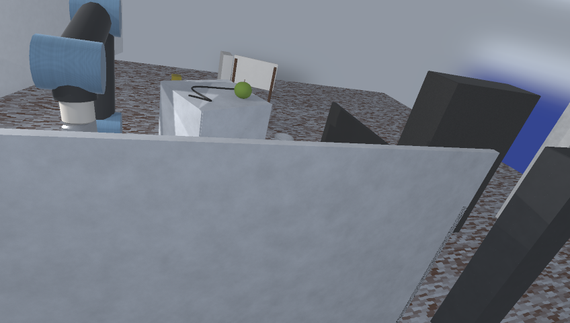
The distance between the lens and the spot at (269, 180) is 0.637 m.
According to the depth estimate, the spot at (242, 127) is 1.078 m from the camera.
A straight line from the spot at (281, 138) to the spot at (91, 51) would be 0.910 m long.
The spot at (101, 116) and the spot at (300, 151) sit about 0.699 m from each other.
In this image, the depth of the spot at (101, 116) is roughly 0.983 m.
